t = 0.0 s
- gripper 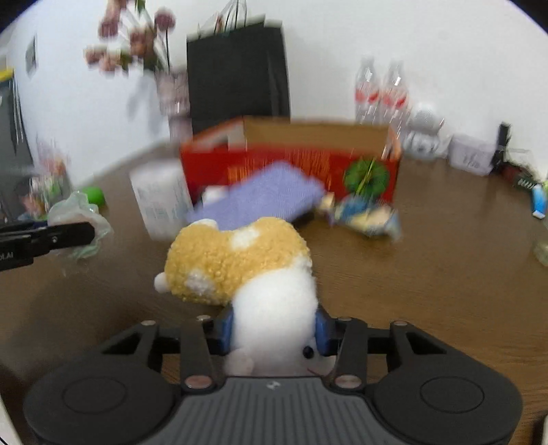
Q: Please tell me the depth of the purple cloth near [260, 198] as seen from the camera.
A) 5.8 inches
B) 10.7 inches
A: B
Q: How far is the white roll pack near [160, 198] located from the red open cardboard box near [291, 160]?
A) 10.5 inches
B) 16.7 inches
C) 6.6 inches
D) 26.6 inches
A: C
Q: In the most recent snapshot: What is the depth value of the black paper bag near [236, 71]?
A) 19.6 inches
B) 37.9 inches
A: A
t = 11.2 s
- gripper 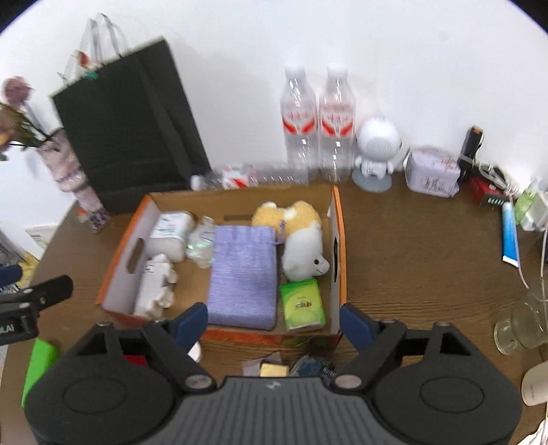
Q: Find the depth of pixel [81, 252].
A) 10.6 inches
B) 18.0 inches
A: B
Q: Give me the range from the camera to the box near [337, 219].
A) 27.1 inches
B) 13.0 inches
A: B
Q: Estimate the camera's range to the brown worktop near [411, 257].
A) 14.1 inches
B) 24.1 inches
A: A
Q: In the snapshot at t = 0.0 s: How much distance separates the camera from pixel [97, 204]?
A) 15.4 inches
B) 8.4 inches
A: A
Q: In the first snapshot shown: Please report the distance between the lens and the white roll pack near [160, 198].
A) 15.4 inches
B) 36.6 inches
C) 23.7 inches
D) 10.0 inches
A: D
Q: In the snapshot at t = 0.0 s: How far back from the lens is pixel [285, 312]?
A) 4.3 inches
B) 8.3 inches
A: A
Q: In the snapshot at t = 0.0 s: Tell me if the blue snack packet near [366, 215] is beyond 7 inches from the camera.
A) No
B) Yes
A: B
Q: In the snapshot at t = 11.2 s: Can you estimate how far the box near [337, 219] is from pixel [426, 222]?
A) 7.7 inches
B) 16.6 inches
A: A
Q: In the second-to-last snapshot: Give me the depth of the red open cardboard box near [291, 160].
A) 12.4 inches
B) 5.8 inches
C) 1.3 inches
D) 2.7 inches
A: A
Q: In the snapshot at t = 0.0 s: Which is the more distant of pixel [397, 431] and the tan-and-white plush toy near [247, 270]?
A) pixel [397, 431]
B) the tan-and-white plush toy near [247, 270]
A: B
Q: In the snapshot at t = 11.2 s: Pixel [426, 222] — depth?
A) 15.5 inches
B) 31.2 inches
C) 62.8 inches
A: A
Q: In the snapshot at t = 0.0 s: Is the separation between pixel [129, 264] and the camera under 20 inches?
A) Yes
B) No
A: A
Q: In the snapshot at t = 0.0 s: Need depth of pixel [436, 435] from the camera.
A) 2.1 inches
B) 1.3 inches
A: B
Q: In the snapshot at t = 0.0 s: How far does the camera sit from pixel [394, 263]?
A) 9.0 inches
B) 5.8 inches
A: A
